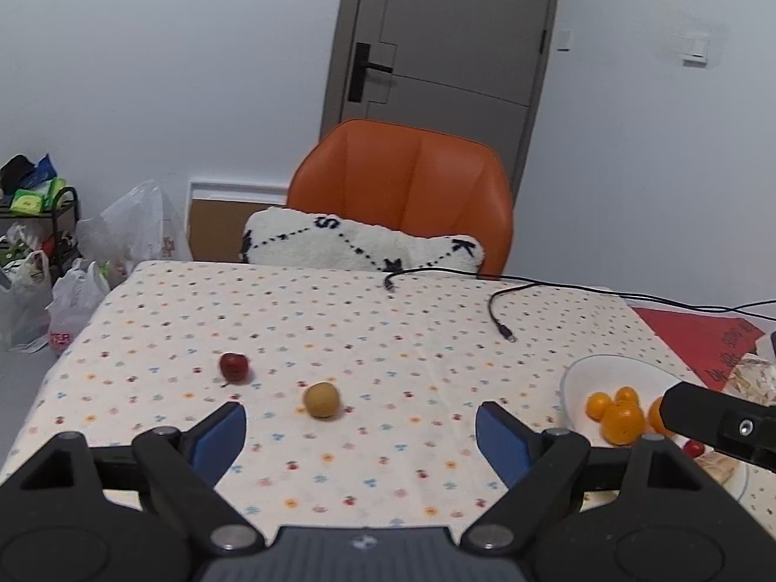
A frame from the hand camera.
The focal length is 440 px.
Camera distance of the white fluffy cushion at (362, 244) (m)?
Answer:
0.835 m
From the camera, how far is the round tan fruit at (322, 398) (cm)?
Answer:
31.1 cm
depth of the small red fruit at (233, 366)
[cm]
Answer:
32.9 cm
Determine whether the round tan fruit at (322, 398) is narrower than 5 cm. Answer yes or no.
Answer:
Yes
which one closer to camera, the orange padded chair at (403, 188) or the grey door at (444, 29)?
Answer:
The orange padded chair
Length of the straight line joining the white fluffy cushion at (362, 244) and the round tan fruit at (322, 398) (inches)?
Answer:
21.9 in
